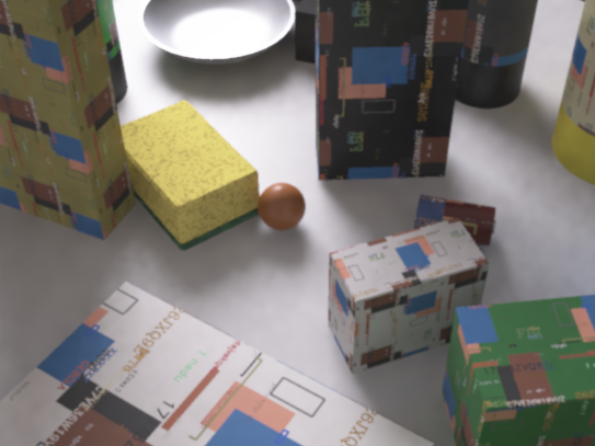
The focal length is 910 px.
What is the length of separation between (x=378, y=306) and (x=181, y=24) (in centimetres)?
38.0

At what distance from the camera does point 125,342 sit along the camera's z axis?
20.49 inches

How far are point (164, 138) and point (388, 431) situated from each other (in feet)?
0.835

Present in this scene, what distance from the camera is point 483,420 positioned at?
0.425m

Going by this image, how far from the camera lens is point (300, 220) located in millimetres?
599

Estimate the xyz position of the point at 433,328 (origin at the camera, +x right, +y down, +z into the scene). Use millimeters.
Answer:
(78, 60, 521)

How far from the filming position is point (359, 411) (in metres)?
0.485

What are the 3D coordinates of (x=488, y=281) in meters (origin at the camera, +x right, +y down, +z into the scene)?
(0.121, 0.037, 0.573)

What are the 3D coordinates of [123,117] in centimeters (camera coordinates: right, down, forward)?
(-13.0, -7.9, 69.2)

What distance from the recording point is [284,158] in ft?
2.160

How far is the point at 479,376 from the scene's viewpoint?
43.2cm

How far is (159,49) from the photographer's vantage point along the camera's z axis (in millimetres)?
754

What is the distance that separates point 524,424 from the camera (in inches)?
17.00

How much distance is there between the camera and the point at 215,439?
0.475 meters

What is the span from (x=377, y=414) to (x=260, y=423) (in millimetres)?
62
